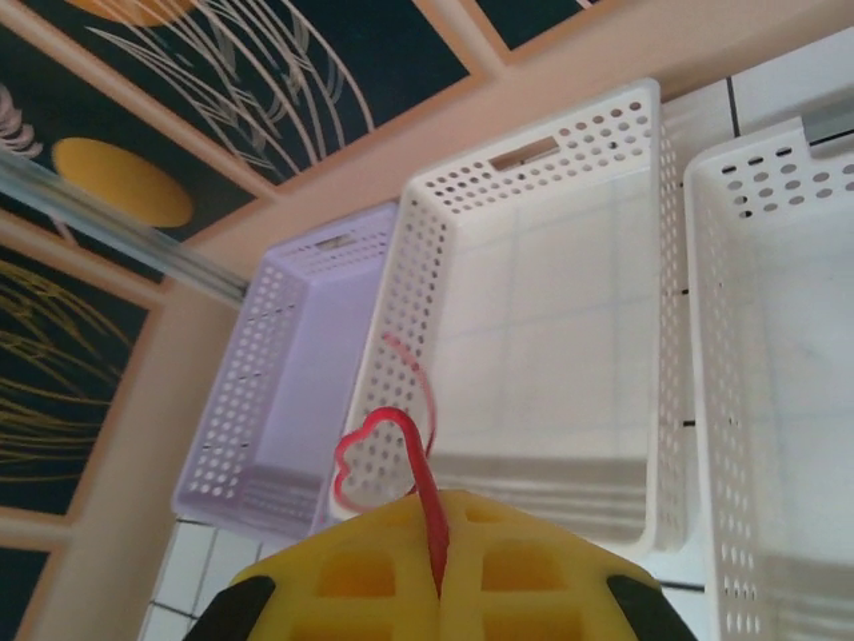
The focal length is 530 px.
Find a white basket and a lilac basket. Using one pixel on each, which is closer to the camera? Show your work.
White basket: at (769, 206), depth ≈ 34.7 cm
Lilac basket: at (256, 473), depth ≈ 63.5 cm
Comparison: 34.7 < 63.5
Answer: white basket
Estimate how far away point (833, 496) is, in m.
0.285
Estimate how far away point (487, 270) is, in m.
0.527
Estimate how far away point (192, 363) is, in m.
0.853
